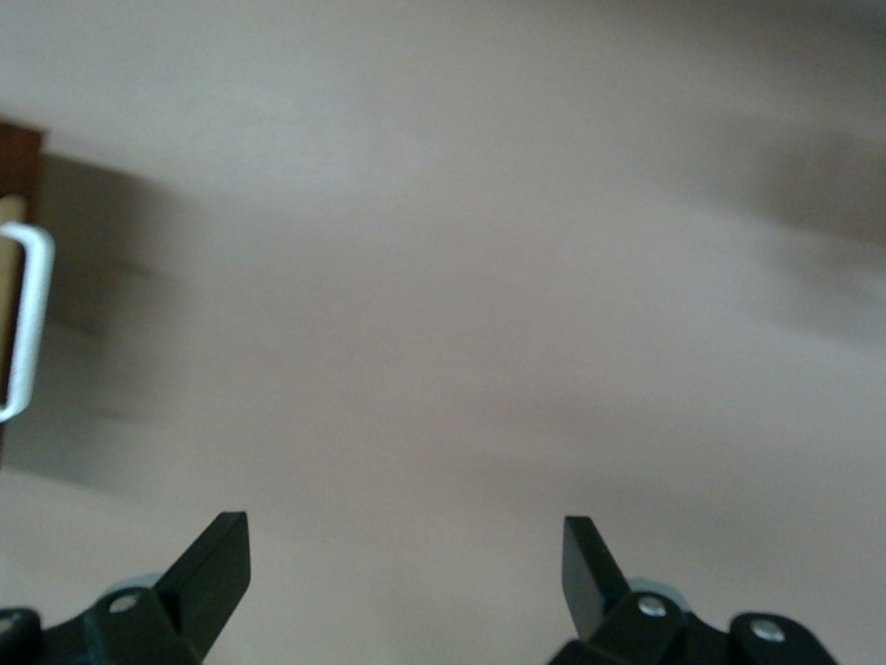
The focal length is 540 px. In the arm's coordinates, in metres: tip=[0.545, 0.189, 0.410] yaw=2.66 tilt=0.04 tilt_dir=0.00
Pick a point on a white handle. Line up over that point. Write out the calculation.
White handle: pixel (38, 245)
Going straight down, the gripper lands at: (445, 338)
Gap right in the image: about -0.329 m
Gap up in the image: about 0.100 m
Image right, in the arm's axes = (cos(yaw), sin(yaw)) = (cos(2.66), sin(2.66)) = (-0.886, 0.463)
Image up, in the arm's axes = (-sin(yaw), cos(yaw)) = (-0.463, -0.886)
Move = gap right * image right + gap up * image up = -0.329 * (-0.886, 0.463) + 0.100 * (-0.463, -0.886) = (0.245, -0.241) m
Goal = tip + move = (0.545, 0.189) + (0.245, -0.241) = (0.790, -0.052) m
Length of the move = sqrt(0.245^2 + (-0.241)^2) = 0.344 m
Already lined up (within 0.02 m)? 0.344 >= 0.02, so no
